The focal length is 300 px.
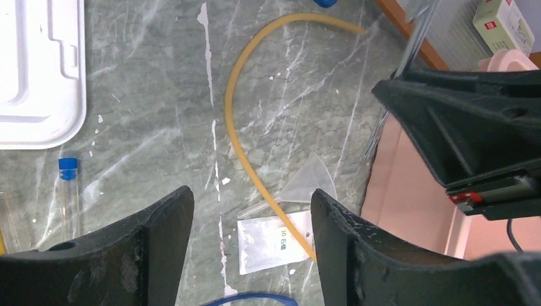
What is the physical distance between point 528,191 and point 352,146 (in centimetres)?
23.9

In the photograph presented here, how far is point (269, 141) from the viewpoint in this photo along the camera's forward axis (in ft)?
1.089

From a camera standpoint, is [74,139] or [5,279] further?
[74,139]

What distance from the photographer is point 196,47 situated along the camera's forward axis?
0.946 ft

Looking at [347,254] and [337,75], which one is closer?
[347,254]

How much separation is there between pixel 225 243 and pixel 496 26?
498mm

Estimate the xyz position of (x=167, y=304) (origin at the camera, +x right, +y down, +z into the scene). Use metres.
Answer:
(-0.038, 0.057, 0.110)

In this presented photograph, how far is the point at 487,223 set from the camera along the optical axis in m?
0.442

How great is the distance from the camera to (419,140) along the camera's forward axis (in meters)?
0.198

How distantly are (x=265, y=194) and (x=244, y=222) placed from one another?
0.038 metres

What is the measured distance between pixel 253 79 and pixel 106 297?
27.6cm

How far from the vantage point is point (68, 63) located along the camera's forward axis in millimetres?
228

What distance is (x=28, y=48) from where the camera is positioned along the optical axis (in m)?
0.215

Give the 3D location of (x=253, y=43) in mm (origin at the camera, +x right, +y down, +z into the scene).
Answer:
(-18, -115, 316)

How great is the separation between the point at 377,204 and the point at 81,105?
1.098ft

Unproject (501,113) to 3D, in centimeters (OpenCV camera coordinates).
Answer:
(11.3, -1.9, 14.9)

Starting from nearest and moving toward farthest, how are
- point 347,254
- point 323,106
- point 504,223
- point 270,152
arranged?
point 347,254
point 270,152
point 323,106
point 504,223

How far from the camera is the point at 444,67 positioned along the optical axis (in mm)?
434

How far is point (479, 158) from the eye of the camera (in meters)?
0.173

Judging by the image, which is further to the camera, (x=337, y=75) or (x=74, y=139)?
(x=337, y=75)

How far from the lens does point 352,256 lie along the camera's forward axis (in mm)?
80

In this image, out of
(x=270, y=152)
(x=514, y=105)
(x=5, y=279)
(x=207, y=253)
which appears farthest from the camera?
(x=270, y=152)

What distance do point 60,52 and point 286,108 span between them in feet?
0.703
